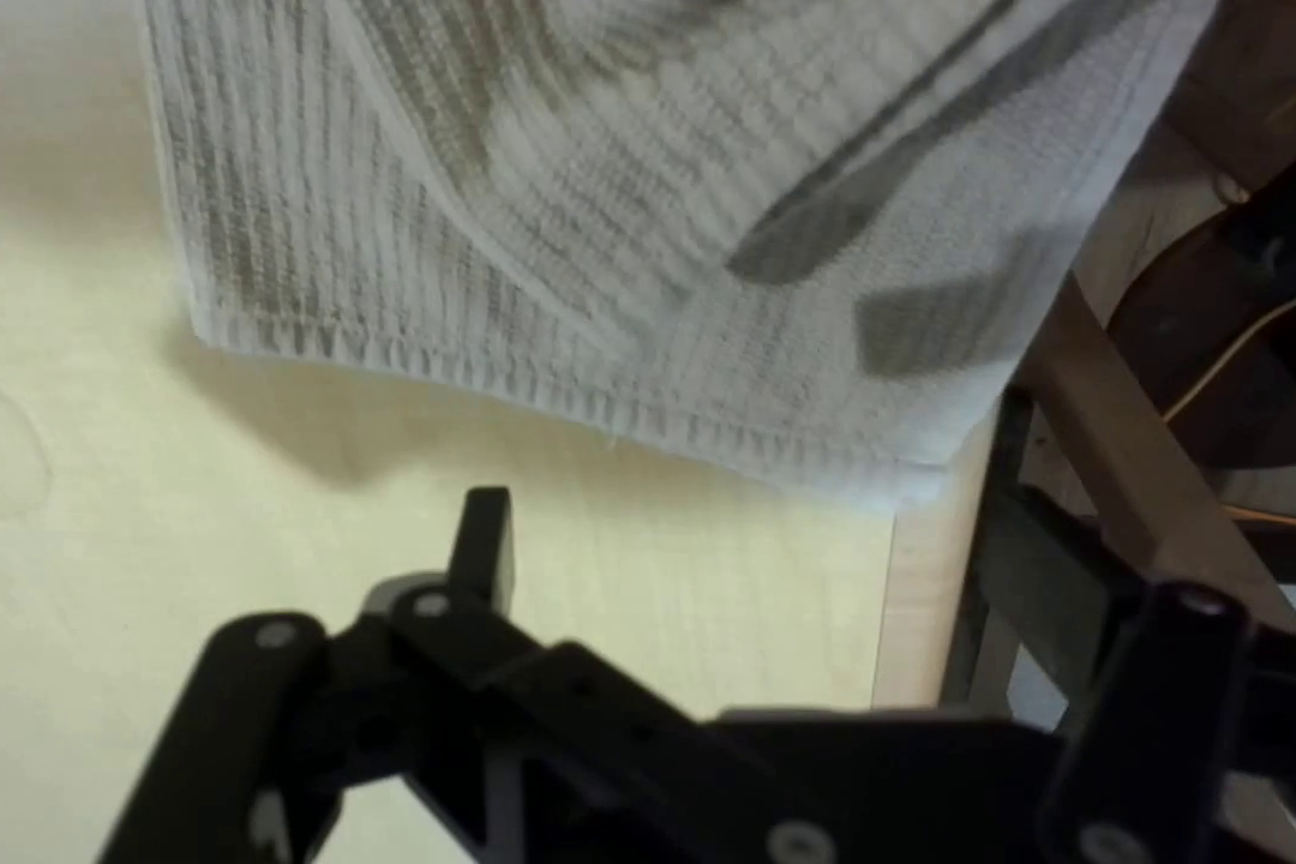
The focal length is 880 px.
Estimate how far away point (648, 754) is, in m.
0.082
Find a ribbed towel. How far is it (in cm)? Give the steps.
Position in the image: (294, 228)
Edge pixels: (184, 250), (1078, 250)
Size in the image = 1078 - 184 = 894 px
Physical size ≈ 22.5 cm
Depth = focal length · physical size / size in the image = 880 · 22.5 / 894 = 22.1 cm
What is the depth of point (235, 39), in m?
0.203
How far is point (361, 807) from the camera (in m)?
0.448
